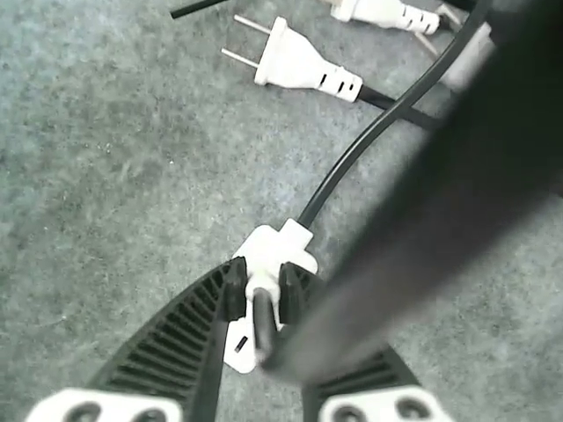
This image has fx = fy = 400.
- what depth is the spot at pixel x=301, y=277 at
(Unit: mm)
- Around 118 mm
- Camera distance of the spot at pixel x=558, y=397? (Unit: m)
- Around 0.164 m
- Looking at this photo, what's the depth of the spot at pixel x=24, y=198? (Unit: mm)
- Around 140 mm
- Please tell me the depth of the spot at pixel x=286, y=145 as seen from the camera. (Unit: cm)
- Around 14.1 cm
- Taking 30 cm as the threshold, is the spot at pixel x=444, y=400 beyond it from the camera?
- No
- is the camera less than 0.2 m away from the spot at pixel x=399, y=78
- Yes
